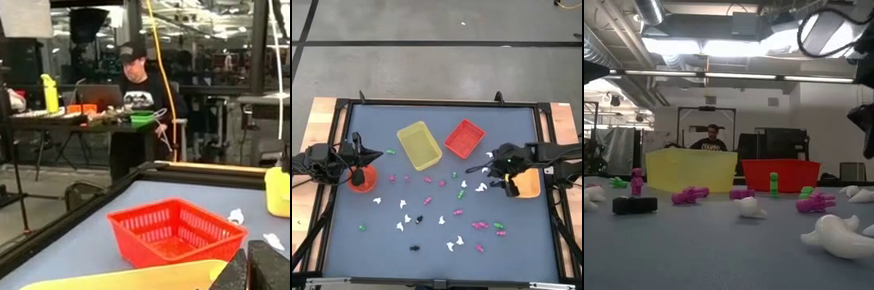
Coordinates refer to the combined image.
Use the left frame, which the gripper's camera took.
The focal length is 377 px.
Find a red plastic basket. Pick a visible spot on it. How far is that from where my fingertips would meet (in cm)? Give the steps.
Where the fingertips would meet: pixel (236, 260), depth ≈ 11.0 cm
Red plastic basket: pixel (173, 232), depth ≈ 54.4 cm
Ahead = object depth − fingertip depth = 54.4 − 11.0 = 43.4 cm
Right of the fingertips ≈ -5.1 cm
Down from the fingertips ≈ 3.6 cm
Straight-line distance = √(ahead² + right² + down²) = √(43.4² + (-5.1)² + 3.6²) = 43.8 cm
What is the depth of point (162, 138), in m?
2.455
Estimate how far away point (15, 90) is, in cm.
252.9
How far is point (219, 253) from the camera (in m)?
0.417
